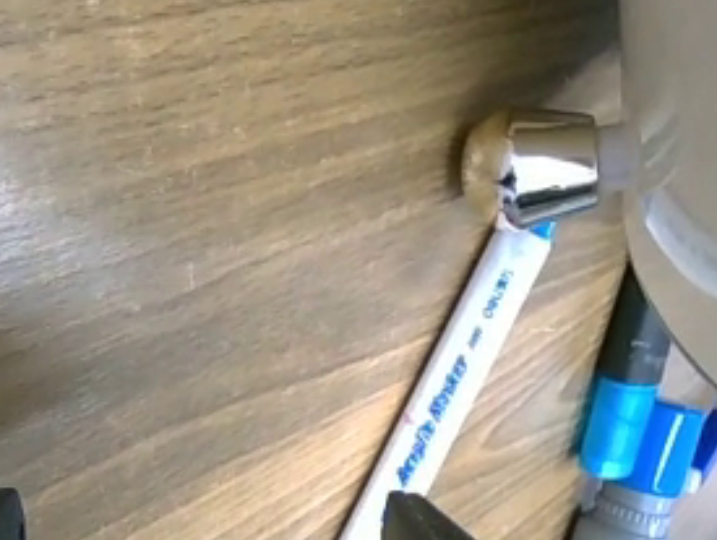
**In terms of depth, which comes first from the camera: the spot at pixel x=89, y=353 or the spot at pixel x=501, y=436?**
spot at pixel x=89, y=353

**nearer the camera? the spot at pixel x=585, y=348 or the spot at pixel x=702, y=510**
spot at pixel x=585, y=348

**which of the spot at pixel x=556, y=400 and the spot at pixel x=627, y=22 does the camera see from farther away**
spot at pixel x=556, y=400

